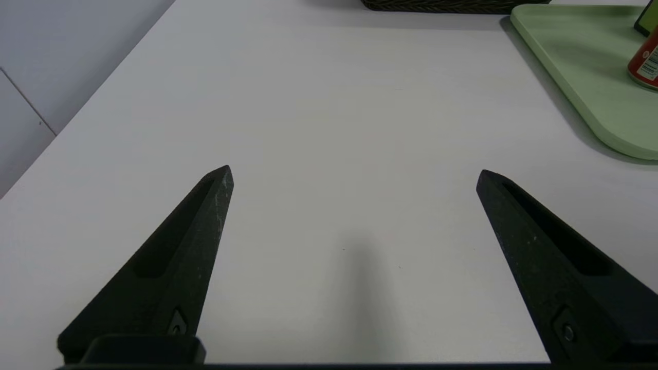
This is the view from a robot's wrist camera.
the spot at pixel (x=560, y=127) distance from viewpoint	27 cm
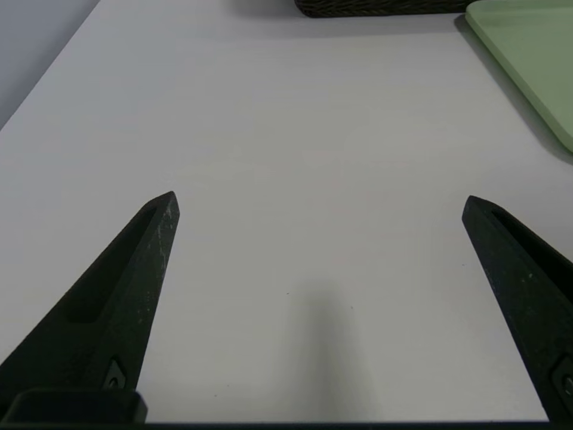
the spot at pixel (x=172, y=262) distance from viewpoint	22 cm
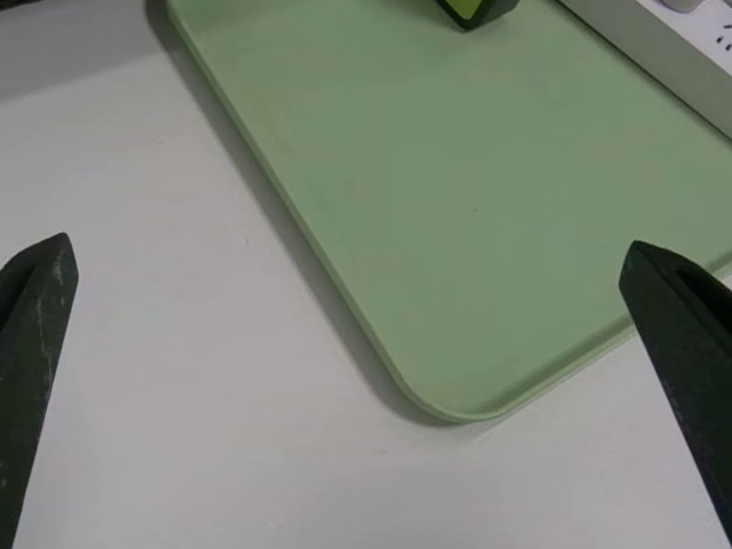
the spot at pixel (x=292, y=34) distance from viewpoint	37 cm
